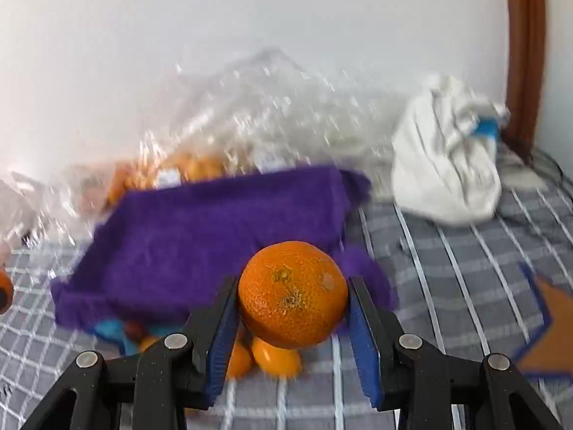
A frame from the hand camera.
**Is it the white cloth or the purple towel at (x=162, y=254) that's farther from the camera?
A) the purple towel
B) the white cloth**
A

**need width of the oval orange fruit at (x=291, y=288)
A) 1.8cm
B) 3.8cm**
B

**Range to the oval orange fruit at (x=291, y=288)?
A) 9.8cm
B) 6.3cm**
A

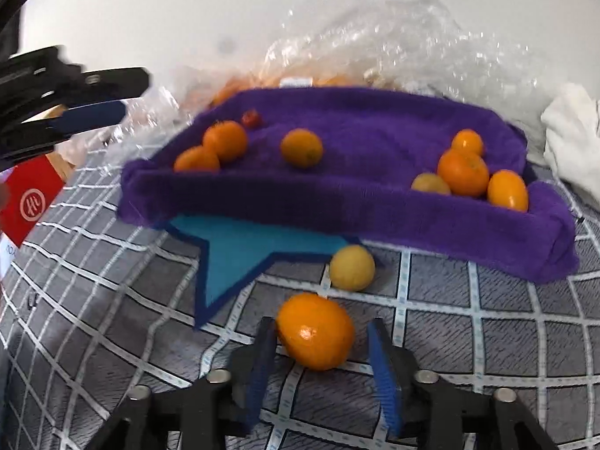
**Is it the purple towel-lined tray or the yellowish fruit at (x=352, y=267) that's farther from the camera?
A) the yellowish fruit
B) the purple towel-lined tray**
B

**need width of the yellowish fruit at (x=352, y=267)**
2.3cm

